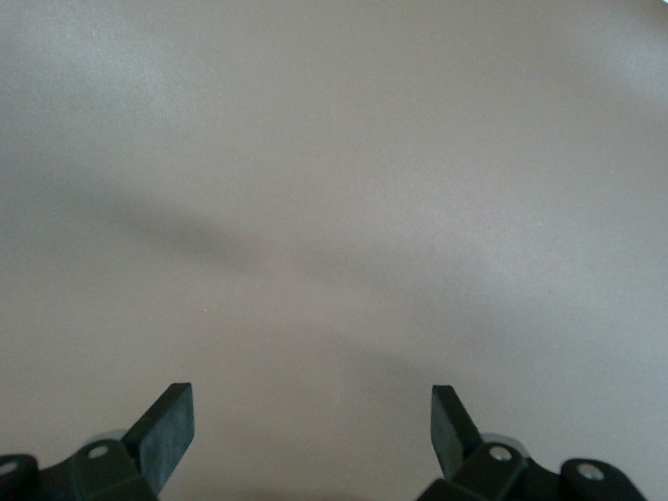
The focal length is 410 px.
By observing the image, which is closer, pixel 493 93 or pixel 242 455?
pixel 493 93

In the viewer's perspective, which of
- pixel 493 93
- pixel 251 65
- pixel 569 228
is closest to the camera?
pixel 251 65

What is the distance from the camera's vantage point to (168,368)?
32.1 cm

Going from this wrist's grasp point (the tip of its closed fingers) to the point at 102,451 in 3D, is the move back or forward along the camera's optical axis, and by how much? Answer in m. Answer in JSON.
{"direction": "back", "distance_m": 0.061}

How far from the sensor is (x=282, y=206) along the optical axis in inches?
12.10

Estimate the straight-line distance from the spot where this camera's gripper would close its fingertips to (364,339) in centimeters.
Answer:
17.6

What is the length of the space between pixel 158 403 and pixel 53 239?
8.89 inches

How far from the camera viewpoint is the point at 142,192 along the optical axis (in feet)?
0.96

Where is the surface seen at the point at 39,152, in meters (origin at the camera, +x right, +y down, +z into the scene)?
(-0.208, -0.071, 0.280)

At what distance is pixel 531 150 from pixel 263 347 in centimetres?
26.8

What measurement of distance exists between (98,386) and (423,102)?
33.6 centimetres

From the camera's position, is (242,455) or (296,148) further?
(242,455)

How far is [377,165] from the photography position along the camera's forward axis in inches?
12.21

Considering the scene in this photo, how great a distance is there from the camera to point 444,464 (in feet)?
0.44

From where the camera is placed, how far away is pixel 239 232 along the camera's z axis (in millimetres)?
307

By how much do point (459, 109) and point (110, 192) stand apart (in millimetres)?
268

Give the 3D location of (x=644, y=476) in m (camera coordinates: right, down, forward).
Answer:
(0.308, 0.222, 0.403)

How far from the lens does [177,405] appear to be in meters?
0.14

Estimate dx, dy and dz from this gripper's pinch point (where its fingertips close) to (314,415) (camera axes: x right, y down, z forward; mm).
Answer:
(-9, 76, 181)

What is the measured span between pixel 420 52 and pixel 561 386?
0.32 m

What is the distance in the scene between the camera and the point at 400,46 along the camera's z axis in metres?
0.29

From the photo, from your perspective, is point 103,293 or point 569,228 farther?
point 569,228

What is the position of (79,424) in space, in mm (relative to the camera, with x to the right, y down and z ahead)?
(-206, 136, 321)

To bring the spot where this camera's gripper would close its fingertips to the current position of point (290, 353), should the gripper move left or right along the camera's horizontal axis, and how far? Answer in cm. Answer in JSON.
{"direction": "left", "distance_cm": 2.8}

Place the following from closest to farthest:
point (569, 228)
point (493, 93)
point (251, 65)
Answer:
point (251, 65)
point (493, 93)
point (569, 228)

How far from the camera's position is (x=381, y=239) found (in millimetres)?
322

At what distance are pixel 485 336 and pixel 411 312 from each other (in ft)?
0.23
